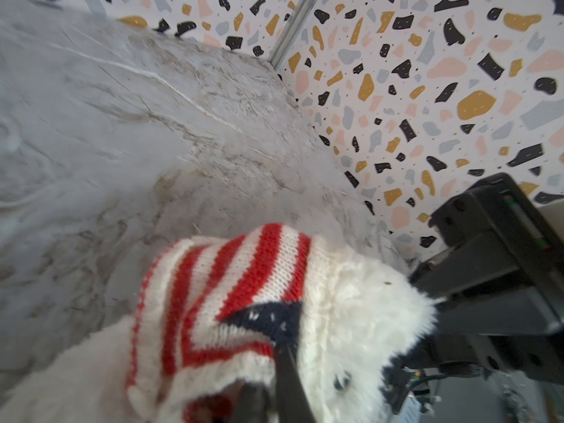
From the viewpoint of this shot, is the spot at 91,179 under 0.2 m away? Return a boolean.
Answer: false
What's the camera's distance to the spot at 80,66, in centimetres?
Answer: 34.5 cm
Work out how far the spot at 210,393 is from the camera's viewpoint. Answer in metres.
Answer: 0.077 m
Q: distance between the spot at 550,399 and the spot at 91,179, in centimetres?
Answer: 140.9 cm
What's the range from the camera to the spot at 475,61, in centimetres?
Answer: 56.7 cm
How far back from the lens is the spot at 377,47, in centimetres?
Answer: 65.6 cm
